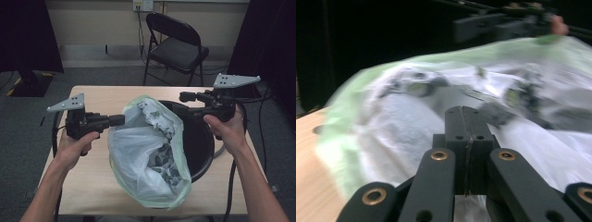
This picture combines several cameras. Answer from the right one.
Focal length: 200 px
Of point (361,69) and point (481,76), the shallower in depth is point (481,76).
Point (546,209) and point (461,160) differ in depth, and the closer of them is point (546,209).
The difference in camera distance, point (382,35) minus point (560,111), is 47 inches.
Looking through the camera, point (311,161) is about 16 inches away.
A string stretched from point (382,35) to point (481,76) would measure 54 inches.
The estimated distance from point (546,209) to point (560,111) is 6 inches.
